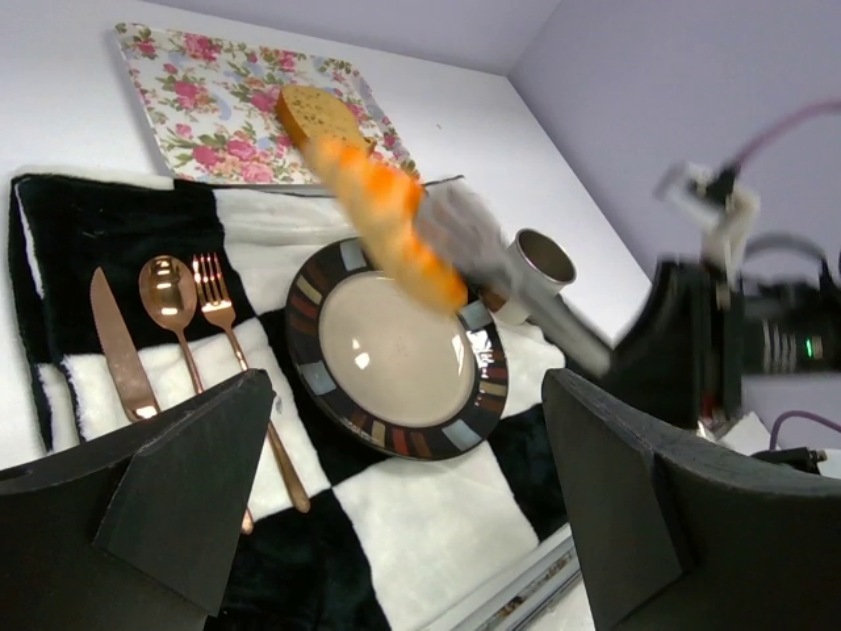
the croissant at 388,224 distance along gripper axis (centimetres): 17.7
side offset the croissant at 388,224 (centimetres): left by 1.7
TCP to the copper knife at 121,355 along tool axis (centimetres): 11.5
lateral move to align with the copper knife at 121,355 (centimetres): left by 19.4
